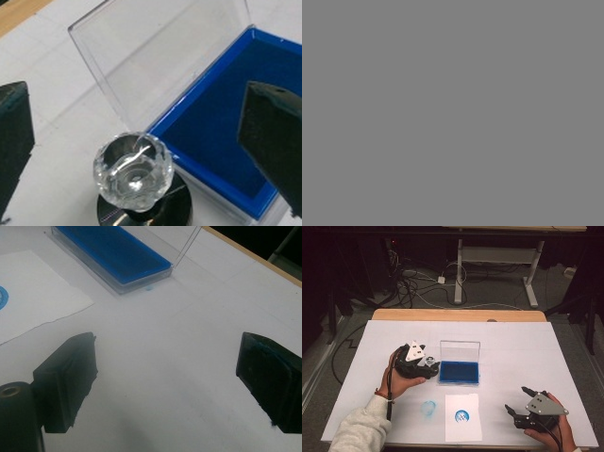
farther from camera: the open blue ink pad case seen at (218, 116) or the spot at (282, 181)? the open blue ink pad case seen at (218, 116)
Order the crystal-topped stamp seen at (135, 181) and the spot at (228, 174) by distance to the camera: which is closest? the crystal-topped stamp seen at (135, 181)
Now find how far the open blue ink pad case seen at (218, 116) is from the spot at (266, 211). 0.065 metres
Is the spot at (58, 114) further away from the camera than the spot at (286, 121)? yep
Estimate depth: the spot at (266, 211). 0.161 metres
